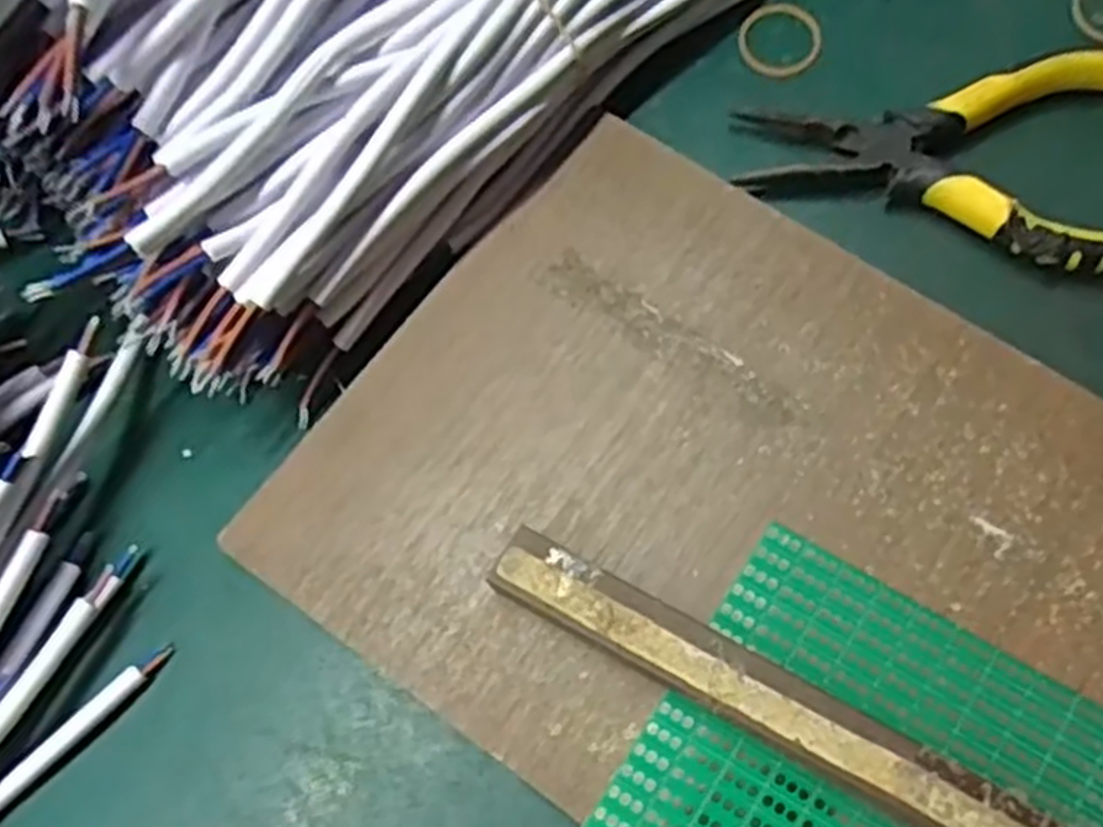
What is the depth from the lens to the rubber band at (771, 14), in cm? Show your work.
Opposite edges: (736, 41), (823, 41)
True size across the line of sight ≈ 3.2 cm
Size in pixels = 823 − 736 = 87 px
Focal length ≈ 920 px
Distance = focal length × true size ÷ size in pixels = 920 × 3.2 ÷ 87 = 33.8 cm
